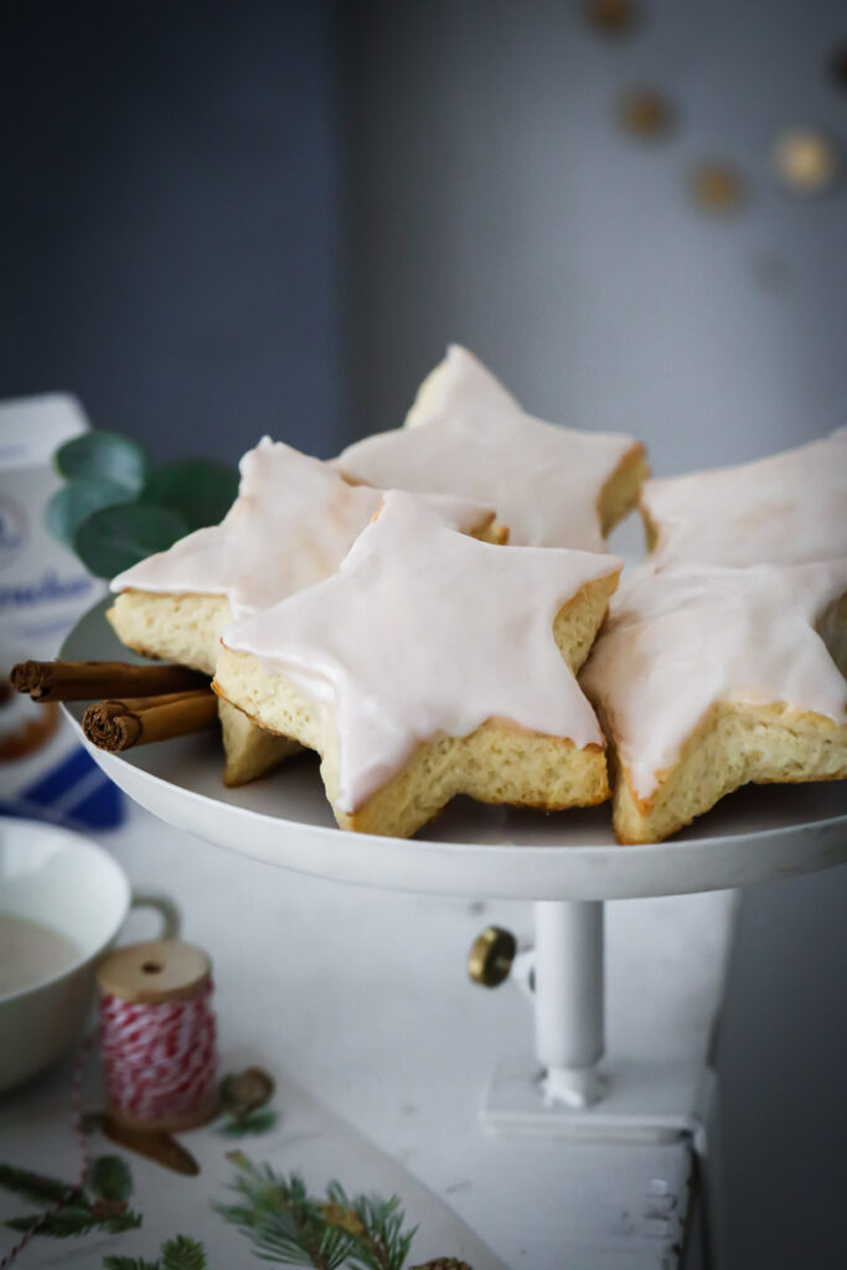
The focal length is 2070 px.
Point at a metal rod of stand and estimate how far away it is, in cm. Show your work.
Position in the image: (571, 999)
Edges: (568, 902), (571, 1105)
Apparent size = sqrt((571 - 568)^2 + (1105 - 902)^2) = 203 px
Real size: about 5.5 cm
Distance from the camera = focal length * real size / apparent size = 2070 * 5.5 / 203 = 56.1 cm
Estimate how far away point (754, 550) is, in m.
0.53
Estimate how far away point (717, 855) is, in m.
0.45
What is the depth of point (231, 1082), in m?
0.59
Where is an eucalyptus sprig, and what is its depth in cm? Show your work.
Position in the image: (130, 500)
Edges: (47, 509), (235, 492)
Apparent size = sqrt((235 - 47)^2 + (509 - 492)^2) = 189 px
Real size: about 5.8 cm
Distance from the camera = focal length * real size / apparent size = 2070 * 5.8 / 189 = 63.5 cm
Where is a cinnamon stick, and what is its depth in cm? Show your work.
Position in the image: (99, 680)
Edges: (13, 680), (206, 680)
Apparent size = 206 - 13 = 193 px
Real size: about 4.8 cm
Distance from the camera = focal length * real size / apparent size = 2070 * 4.8 / 193 = 51.5 cm
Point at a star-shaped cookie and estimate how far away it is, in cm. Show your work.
Position in the image: (432, 671)
Edges: (218, 671), (573, 675)
Apparent size = sqrt((573 - 218)^2 + (675 - 671)^2) = 355 px
Real size: about 8.1 cm
Distance from the camera = focal length * real size / apparent size = 2070 * 8.1 / 355 = 47.2 cm
